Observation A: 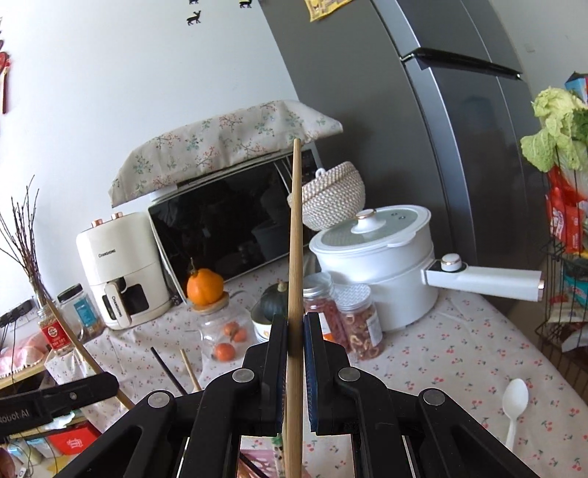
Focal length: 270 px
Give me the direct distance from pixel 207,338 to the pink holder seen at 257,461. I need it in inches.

14.0 inches

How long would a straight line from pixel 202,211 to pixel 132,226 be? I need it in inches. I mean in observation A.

8.5 inches

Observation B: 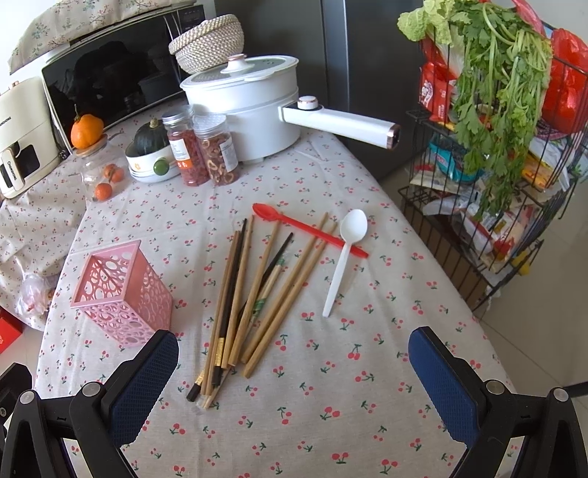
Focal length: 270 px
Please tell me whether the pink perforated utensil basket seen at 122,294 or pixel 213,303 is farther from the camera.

Pixel 213,303

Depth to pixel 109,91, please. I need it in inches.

18.8 inches

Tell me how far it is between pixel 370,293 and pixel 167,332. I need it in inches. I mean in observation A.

21.8 inches

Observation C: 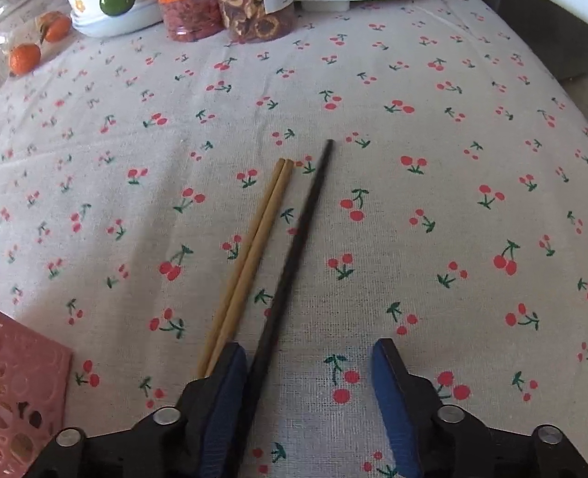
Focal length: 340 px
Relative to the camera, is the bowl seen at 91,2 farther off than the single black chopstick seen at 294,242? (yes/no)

Yes

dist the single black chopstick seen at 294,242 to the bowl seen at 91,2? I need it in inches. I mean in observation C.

12.2 inches

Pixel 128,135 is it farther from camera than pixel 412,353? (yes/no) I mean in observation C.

Yes

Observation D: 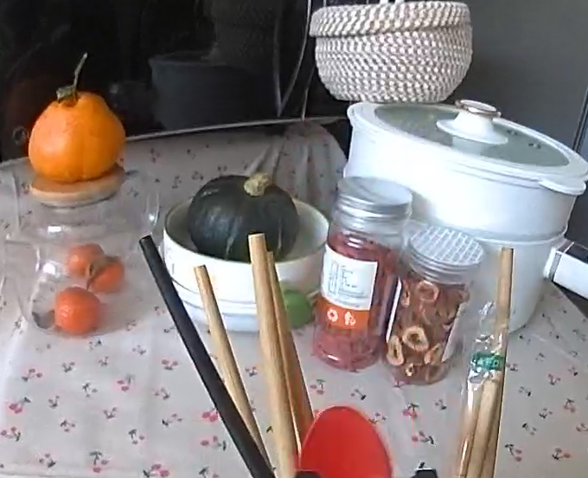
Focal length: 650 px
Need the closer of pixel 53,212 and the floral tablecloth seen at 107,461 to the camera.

The floral tablecloth seen at 107,461

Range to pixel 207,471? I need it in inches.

12.7 inches

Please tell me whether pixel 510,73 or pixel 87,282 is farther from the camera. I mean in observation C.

Pixel 510,73

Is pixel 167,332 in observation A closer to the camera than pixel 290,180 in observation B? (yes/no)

No

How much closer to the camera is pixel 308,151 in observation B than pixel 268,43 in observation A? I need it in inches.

14.9 inches

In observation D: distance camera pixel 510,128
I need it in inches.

21.2 inches

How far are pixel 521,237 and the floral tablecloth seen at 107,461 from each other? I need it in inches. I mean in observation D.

14.3 inches

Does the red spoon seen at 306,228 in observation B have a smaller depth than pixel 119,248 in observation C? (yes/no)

No

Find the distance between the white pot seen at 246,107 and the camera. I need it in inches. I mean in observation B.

16.7 inches

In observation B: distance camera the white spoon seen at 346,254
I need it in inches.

13.0 inches

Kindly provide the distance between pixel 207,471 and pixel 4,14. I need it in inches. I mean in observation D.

17.1 inches

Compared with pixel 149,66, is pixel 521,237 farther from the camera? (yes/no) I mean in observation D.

No

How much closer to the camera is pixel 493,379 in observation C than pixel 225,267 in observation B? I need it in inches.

9.3 inches

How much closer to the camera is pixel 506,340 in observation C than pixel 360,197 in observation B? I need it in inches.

12.0 inches

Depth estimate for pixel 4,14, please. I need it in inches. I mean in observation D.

16.2 inches

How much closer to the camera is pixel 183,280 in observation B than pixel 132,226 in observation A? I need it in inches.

11.5 inches

